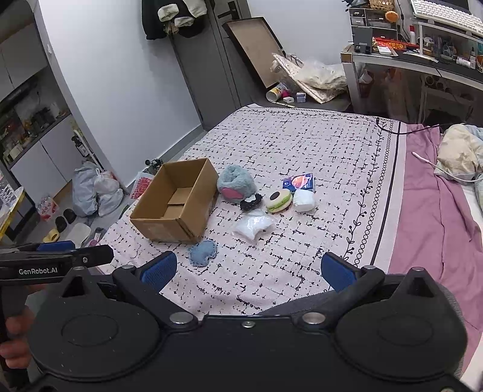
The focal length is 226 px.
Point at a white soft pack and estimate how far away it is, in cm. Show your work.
Position in the image: (304, 200)
Edges: (292, 200), (315, 200)
Span in pixels = 315 − 292 = 23 px
Physical span ≈ 4.6 cm
Depth = focal length × physical span / span in pixels = 226 × 4.6 / 23 = 45.2 cm
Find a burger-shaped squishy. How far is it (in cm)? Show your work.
Position in the image: (278, 201)
Edges: (266, 208), (291, 193)
Span in pixels = √((291 − 266)² + (208 − 193)²) = 29 px
Physical span ≈ 6.1 cm
Depth = focal length × physical span / span in pixels = 226 × 6.1 / 29 = 47.5 cm
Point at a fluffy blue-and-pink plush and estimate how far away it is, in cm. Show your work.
Position in the image: (236, 182)
Edges: (226, 166), (244, 199)
Span in pixels = √((244 − 226)² + (199 − 166)²) = 38 px
Physical span ≈ 9.1 cm
Depth = focal length × physical span / span in pixels = 226 × 9.1 / 38 = 54.1 cm
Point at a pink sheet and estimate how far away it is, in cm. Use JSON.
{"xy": [428, 217], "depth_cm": 35.5}
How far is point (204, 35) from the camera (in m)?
1.28
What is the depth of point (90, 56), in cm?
98.3
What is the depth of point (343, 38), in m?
0.87
